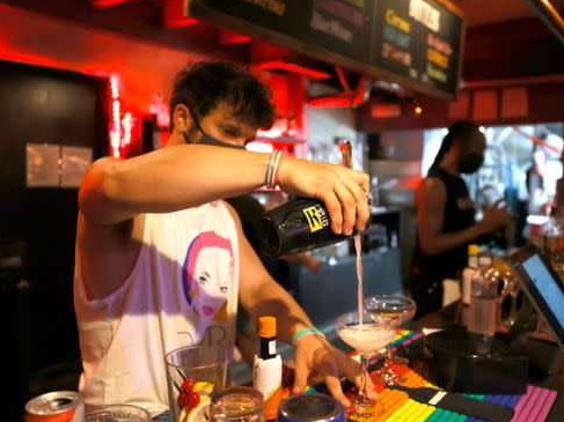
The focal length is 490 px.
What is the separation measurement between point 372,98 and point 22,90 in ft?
14.7

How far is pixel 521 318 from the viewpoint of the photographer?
141cm

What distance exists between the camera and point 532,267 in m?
1.36

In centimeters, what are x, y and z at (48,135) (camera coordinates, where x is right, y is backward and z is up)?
(-182, -396, 59)

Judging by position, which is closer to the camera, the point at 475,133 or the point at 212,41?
the point at 475,133

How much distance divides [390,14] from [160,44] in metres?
2.96

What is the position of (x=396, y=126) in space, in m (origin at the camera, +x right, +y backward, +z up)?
(1.56, -6.62, 1.15)

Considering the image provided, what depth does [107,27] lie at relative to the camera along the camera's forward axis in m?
4.25

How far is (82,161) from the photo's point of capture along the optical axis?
13.7ft

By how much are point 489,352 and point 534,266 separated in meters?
0.35

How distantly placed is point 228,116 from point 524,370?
1.03 metres

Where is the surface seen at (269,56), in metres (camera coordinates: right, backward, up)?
(-0.13, -5.06, 1.59)

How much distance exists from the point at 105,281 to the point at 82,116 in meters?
3.30

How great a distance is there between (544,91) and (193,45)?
3816 millimetres

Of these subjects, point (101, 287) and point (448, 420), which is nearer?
point (448, 420)

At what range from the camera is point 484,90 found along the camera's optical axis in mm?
5756

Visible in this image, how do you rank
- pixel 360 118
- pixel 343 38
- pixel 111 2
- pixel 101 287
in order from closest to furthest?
pixel 101 287
pixel 343 38
pixel 111 2
pixel 360 118

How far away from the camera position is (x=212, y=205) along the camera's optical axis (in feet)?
4.93

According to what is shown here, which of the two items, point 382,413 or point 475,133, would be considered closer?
point 382,413

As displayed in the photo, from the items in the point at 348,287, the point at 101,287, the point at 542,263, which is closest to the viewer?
the point at 101,287

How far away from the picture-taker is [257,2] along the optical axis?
1610mm

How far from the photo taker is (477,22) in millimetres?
4989

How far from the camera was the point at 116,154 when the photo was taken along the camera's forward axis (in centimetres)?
431
